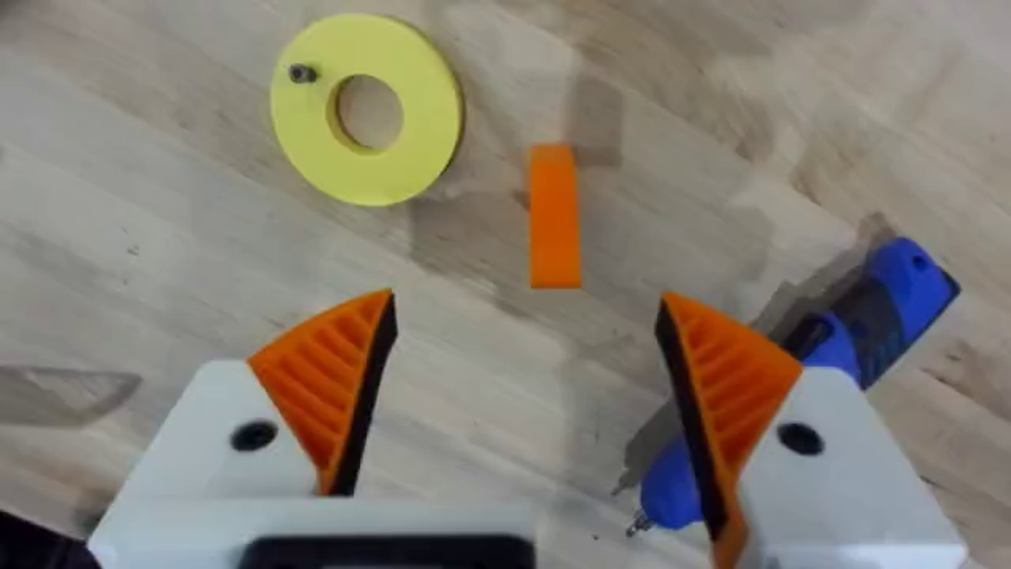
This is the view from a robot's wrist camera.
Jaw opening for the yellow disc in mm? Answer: 87 millimetres
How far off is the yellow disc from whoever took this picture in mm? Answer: 284 millimetres
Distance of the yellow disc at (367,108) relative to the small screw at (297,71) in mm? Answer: 38 millimetres
